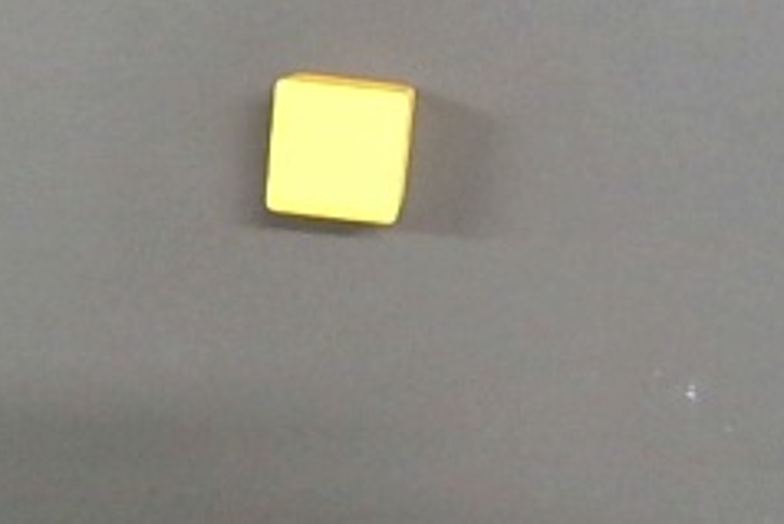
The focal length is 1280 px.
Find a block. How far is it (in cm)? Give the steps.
Position in the image: (344, 133)
Edge pixels: (332, 220), (346, 76)
Apparent size = sqrt((346 - 332)^2 + (220 - 76)^2) = 145 px
Real size: about 5.5 cm
Depth = focal length * real size / apparent size = 1280 * 5.5 / 145 = 48.6 cm
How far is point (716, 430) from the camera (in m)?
0.547
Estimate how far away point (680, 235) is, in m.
0.531
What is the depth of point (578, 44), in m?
0.519
